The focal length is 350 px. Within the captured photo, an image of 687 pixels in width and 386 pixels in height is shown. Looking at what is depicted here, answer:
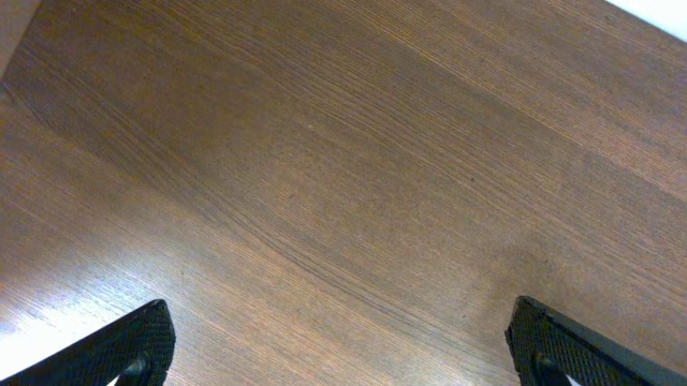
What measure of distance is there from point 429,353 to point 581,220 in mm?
220

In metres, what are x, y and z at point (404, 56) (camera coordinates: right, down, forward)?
(0.066, -0.153, 0.385)

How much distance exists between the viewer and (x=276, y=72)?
0.39 meters

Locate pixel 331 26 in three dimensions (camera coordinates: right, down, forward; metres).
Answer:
(-0.015, -0.188, 0.389)

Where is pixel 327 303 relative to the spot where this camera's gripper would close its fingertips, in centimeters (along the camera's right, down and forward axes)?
(-1.8, 8.8, 29.0)

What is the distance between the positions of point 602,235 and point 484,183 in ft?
0.46

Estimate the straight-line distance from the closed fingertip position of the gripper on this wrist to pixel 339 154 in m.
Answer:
0.30

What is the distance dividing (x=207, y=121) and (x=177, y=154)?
5.1 cm

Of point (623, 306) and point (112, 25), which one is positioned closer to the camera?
point (623, 306)

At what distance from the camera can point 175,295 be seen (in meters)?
0.39

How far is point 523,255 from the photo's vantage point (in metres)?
0.38

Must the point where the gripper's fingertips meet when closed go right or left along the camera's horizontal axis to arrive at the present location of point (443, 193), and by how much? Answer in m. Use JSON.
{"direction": "right", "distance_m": 0.109}

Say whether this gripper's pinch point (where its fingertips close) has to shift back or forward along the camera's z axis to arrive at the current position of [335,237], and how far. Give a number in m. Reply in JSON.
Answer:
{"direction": "forward", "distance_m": 0.290}

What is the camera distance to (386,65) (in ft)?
1.27

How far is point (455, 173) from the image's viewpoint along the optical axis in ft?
1.25

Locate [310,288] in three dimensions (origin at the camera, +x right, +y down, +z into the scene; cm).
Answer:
(-3.8, 10.5, 38.6)

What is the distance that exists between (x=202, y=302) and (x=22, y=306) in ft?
0.70

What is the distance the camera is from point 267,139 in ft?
1.28

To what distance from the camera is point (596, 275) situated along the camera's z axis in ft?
1.23

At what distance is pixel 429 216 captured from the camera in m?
0.38

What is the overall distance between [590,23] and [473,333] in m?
0.36

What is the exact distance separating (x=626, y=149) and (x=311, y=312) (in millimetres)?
388

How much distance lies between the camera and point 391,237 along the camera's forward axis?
1.259 ft
